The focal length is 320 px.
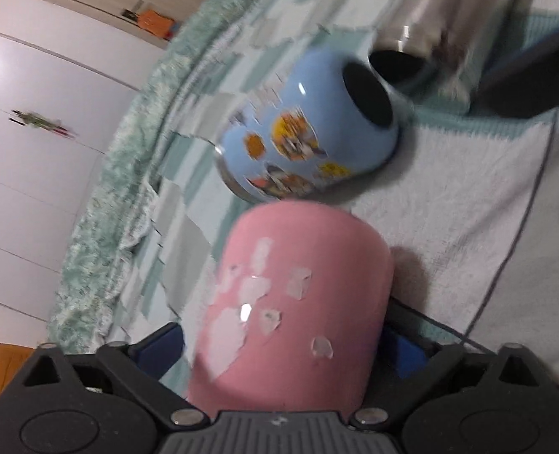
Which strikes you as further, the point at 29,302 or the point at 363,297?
the point at 29,302

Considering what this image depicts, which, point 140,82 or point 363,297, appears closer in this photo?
point 363,297

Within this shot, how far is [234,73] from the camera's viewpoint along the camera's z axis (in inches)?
22.34

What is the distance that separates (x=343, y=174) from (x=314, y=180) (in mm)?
19

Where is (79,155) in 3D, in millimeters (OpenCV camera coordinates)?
(-1231, -465, 1636)

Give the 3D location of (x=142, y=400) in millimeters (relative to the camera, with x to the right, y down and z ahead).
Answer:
(-33, 41, 61)

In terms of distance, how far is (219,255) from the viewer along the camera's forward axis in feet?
1.036

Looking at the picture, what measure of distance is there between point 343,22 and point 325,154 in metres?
0.245

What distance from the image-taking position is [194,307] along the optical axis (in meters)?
0.324

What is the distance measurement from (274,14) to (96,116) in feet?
5.149

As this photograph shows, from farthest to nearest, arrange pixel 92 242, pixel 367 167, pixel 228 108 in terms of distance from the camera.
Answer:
pixel 92 242 → pixel 228 108 → pixel 367 167

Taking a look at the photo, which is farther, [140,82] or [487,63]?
[140,82]

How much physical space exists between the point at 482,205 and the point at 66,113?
209.4 cm

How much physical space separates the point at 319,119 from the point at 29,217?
7.109ft

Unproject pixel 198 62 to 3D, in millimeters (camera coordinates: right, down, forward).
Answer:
(-207, -425, 714)

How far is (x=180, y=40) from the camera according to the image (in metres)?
0.753

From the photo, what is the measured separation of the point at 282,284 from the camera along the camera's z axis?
11.0 centimetres

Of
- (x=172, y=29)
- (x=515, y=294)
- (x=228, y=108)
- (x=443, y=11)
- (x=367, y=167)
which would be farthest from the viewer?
(x=172, y=29)

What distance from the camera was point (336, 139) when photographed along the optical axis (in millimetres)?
156

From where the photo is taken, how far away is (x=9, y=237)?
1524mm

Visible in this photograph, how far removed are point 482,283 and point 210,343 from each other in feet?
0.365

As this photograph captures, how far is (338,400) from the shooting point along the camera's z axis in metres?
0.099

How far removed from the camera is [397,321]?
137 millimetres
